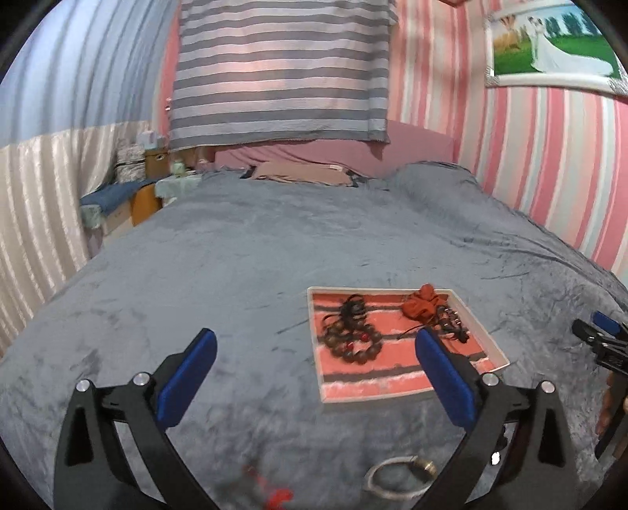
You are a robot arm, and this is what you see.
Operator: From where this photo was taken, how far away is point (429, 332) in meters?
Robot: Roughly 0.10 metres from the viewpoint.
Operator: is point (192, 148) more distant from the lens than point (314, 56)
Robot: Yes
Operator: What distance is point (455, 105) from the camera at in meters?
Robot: Depth: 1.62 metres.
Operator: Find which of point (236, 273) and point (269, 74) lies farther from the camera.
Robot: That's point (269, 74).
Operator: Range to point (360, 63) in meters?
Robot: Around 1.38 metres.
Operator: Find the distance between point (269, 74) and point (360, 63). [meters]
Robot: 0.70 metres
